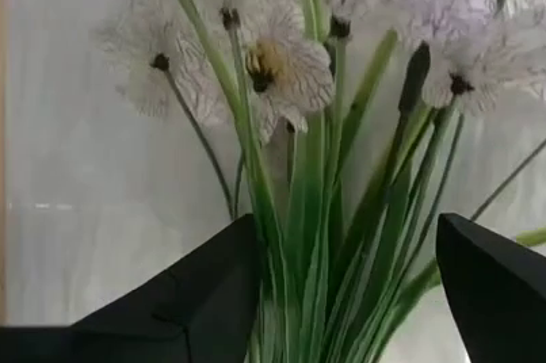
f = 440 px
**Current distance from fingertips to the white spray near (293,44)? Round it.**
About 5 cm.

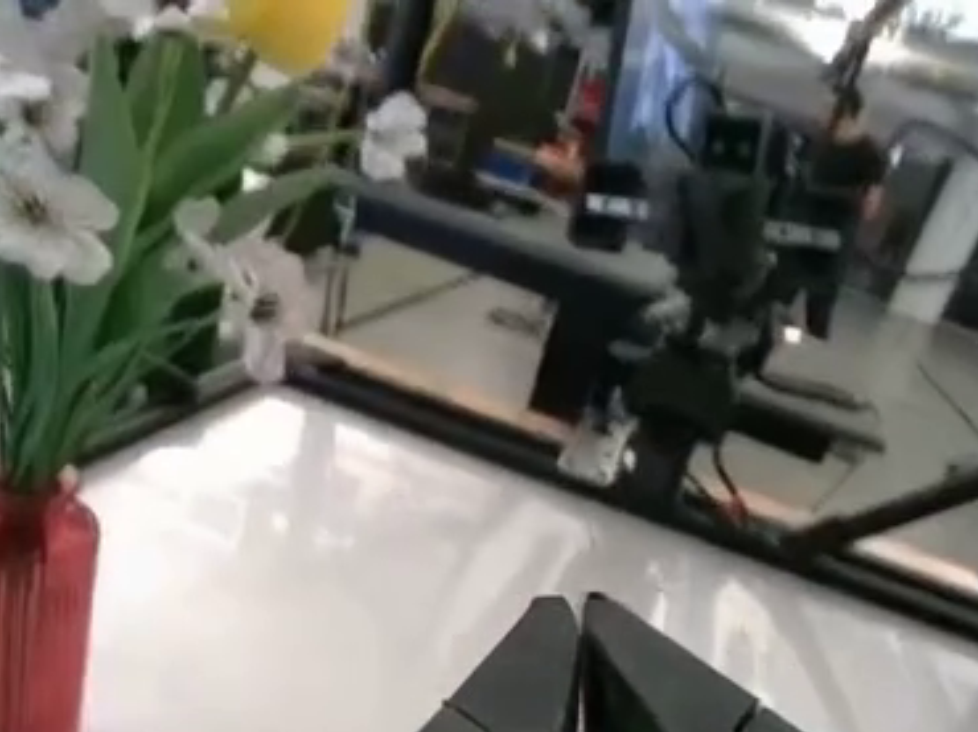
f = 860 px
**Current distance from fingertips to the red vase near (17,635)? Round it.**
About 27 cm.

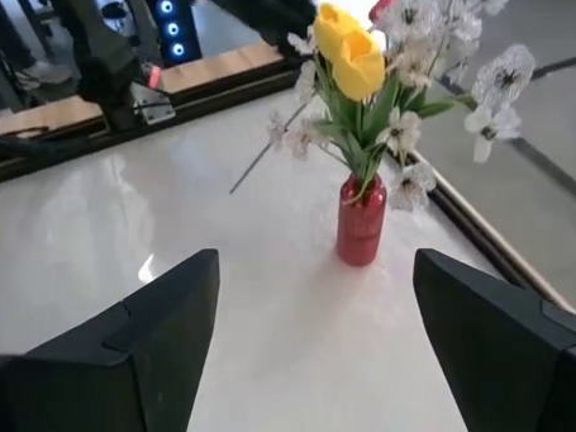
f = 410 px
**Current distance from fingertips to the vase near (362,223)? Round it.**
About 36 cm.

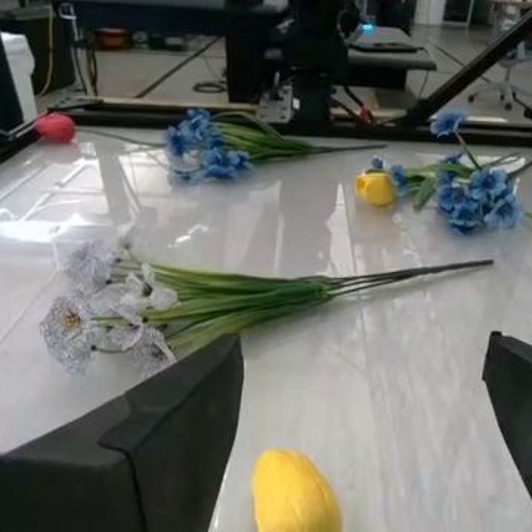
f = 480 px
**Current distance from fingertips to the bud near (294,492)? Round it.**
About 12 cm.

